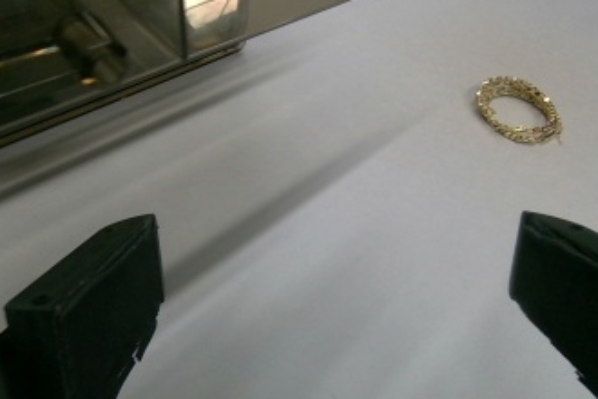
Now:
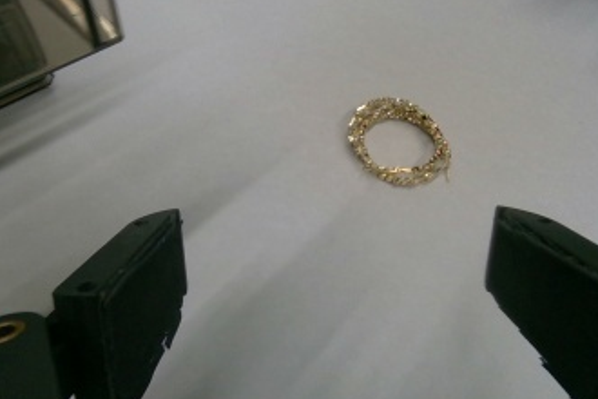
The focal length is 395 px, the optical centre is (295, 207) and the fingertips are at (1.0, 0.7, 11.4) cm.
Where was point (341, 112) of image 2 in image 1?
[466, 86]
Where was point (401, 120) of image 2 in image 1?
[516, 95]
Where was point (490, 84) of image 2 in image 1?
[587, 75]
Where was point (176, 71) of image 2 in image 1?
[334, 47]
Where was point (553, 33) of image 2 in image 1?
out of view
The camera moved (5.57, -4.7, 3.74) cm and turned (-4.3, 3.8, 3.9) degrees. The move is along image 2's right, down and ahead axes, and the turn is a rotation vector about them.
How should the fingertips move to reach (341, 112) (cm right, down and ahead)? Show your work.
Same point in image 1: (466, 86)
Lens distortion: small
With the camera's turn undone = (466, 86) rotated by (4.3, -3.8, -3.9) degrees = (430, 46)
Parallax in x = 430 - 341 = 89 px
Pixels from centre = 430 - 295 = 135 px
Depth = (focal length * move right - pixels from centre * move ahead) / parallax = (395 * 5.57 - 135 * 3.74) / 89 = (2200.15 - 504.9) / 89 = 1695.25 / 89 = 19.0 cm
Right of the camera = (x - centre x) * depth / focal length = (341 - 295) * 19.0 / 395 = 2.2 cm
Down from the camera = (y - centre y) * depth / focal length = (112 - 207) * 19.0 / 395 = -4.6 cm
Offset = (right, down, depth) - fingertips = (2.2, -4.6, 19.0) - (1.0, 0.7, 11.4) = (1.2, -5.3, 7.6) cm
Is that point where the fingertips would close? no
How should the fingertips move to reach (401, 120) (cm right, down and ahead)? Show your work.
Same point in image 1: (516, 95)
Lens distortion: small
With the camera's turn undone = (516, 95) rotated by (4.3, -3.8, -3.9) degrees = (479, 53)
Parallax in x = 479 - 401 = 78 px
Pixels from centre = 479 - 295 = 184 px
Depth = (focal length * move right - pixels from centre * move ahead) / parallax = (395 * 5.57 - 184 * 3.74) / 78 = (2200.15 - 688.16) / 78 = 1511.99 / 78 = 19.4 cm
Right of the camera = (x - centre x) * depth / focal length = (401 - 295) * 19.4 / 395 = 5.2 cm
Down from the camera = (y - centre y) * depth / focal length = (120 - 207) * 19.4 / 395 = -4.3 cm
Offset = (right, down, depth) - fingertips = (5.2, -4.3, 19.4) - (1.0, 0.7, 11.4) = (4.2, -5.0, 8.0) cm
Is that point where the fingertips would close? no
